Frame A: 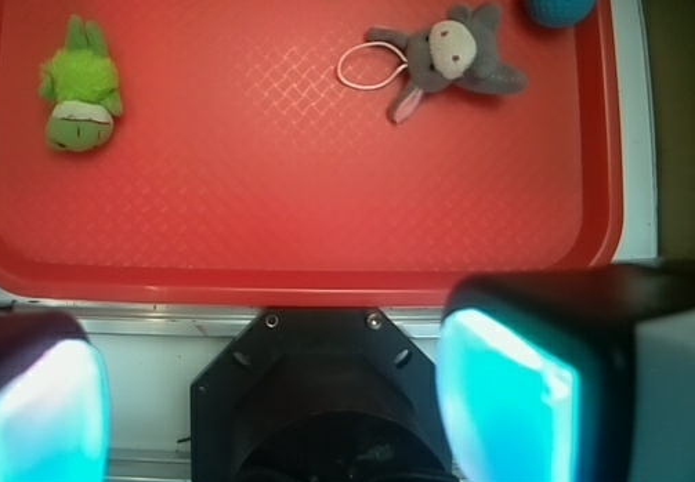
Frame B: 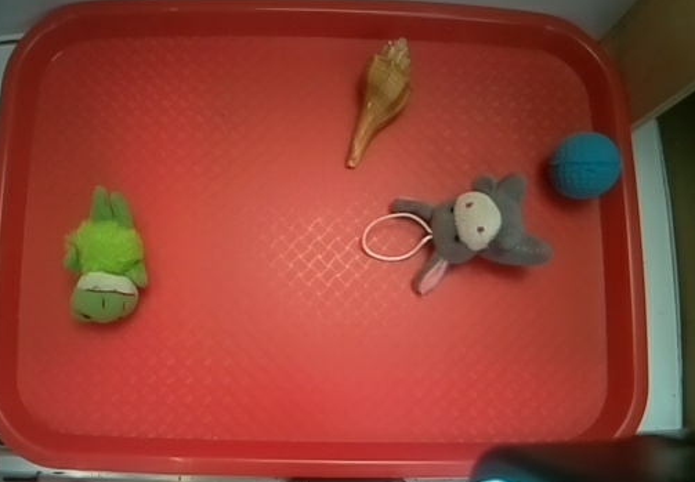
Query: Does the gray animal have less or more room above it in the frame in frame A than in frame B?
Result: Less
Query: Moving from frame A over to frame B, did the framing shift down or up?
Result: Up
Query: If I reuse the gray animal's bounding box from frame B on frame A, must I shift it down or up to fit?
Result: Up
